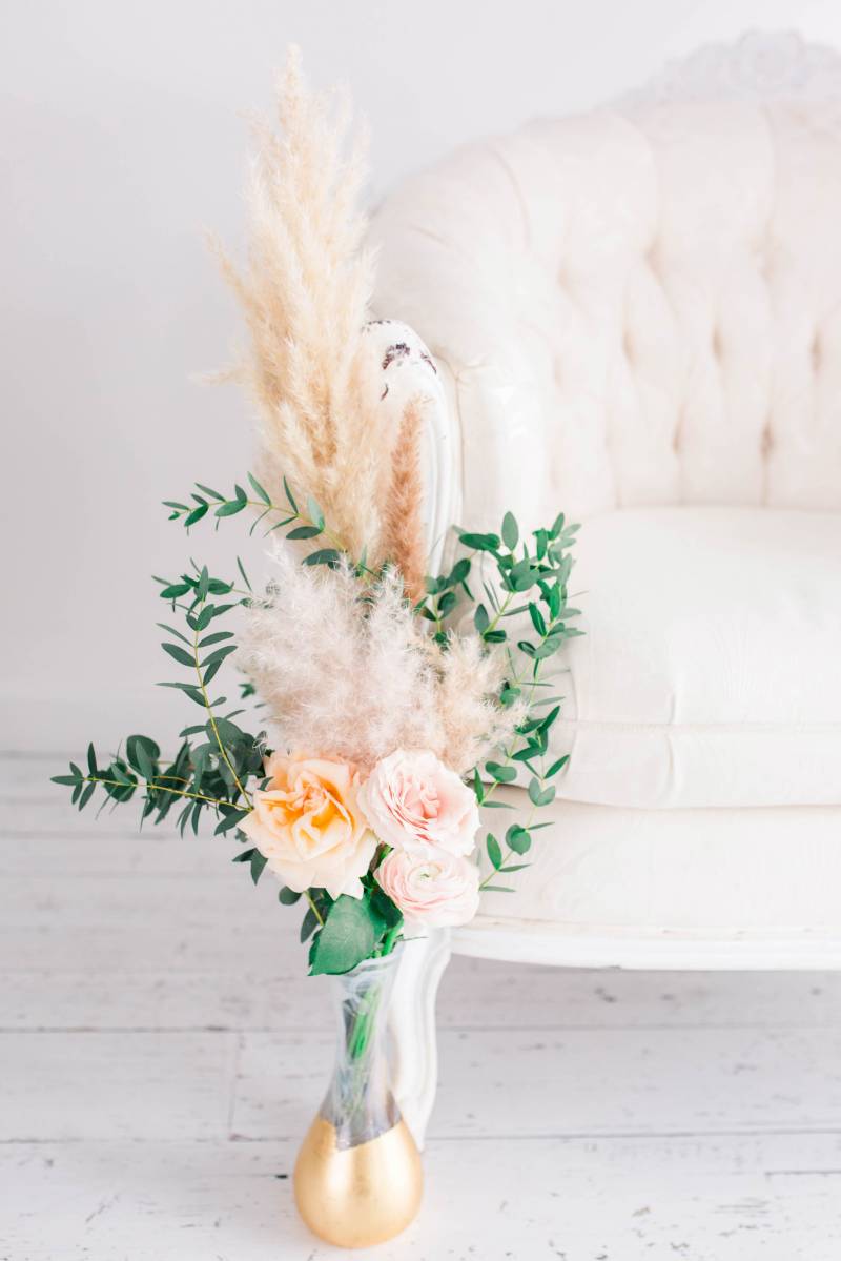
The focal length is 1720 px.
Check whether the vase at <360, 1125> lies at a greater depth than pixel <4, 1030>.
Nope

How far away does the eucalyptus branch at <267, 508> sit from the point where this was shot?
Approx. 4.6 feet

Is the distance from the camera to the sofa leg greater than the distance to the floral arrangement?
Yep

